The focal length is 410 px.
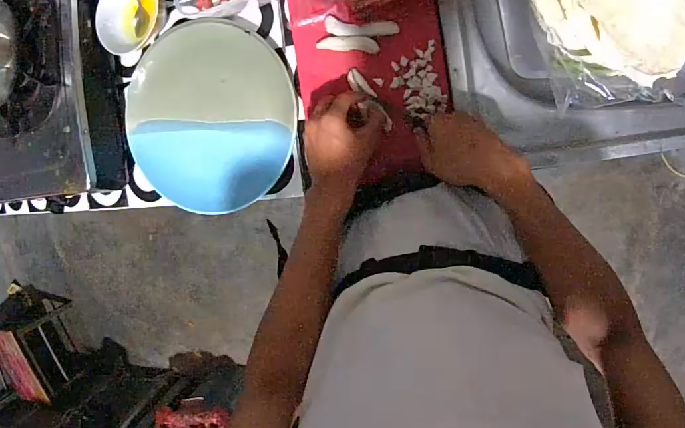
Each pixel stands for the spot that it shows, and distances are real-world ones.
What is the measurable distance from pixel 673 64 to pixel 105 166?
0.816 metres

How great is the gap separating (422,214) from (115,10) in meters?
0.500

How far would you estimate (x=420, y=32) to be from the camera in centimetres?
44.9

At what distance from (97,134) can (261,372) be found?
1.450 feet

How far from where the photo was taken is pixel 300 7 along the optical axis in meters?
0.455

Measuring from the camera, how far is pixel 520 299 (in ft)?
1.155

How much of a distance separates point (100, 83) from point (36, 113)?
11.4 cm

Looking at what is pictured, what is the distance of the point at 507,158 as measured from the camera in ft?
1.179

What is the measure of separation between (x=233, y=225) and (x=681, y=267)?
1.778 m

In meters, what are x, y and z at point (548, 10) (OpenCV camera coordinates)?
(0.231, -0.214, 0.367)

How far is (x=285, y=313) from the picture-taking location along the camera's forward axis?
0.404 m

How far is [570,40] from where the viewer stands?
0.371m

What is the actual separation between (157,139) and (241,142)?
0.135m

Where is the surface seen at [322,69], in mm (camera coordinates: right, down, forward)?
(-25, -179, 487)

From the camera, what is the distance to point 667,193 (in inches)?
44.91

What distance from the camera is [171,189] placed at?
0.556 metres

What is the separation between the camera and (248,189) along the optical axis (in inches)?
21.07

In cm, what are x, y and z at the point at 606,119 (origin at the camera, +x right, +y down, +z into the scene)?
(34.3, -10.9, 43.9)
